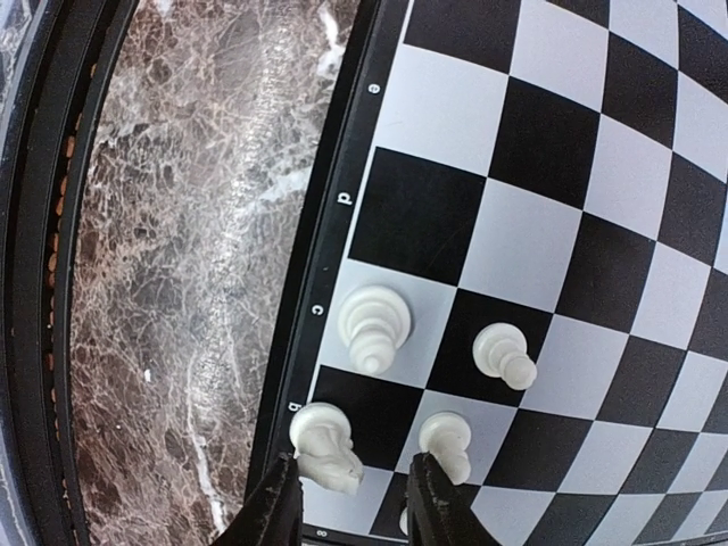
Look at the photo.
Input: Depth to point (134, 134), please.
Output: The camera is 119 millimetres from point (134, 134).
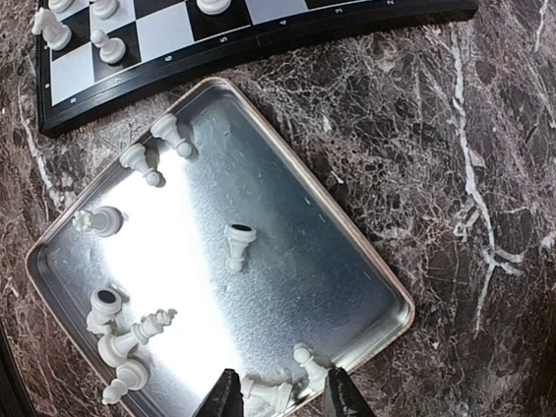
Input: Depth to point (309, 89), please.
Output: The camera is 177 millimetres from point (309, 89).
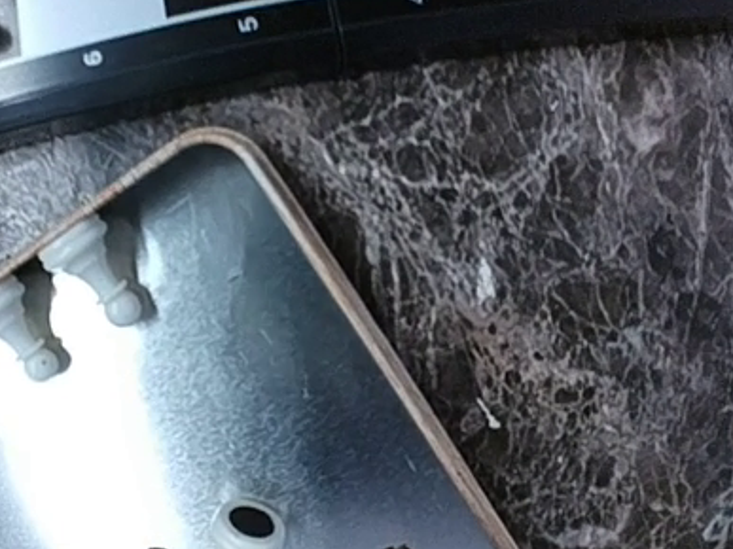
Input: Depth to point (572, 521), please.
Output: The camera is 144 millimetres from point (572, 521).
